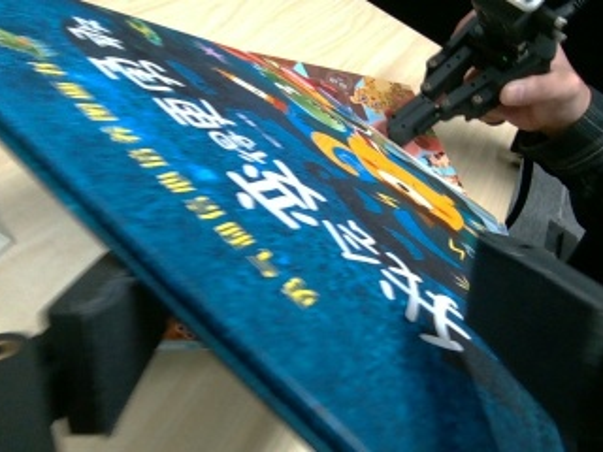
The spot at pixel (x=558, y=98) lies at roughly 33 cm from the camera.
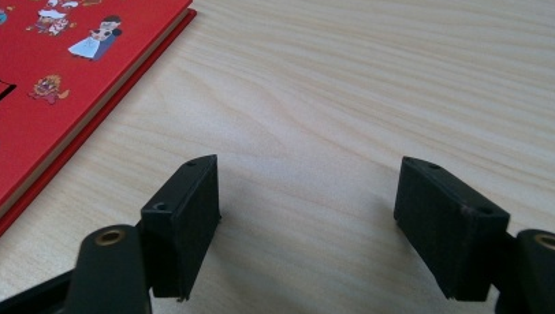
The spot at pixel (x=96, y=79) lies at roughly 13 cm from the camera.
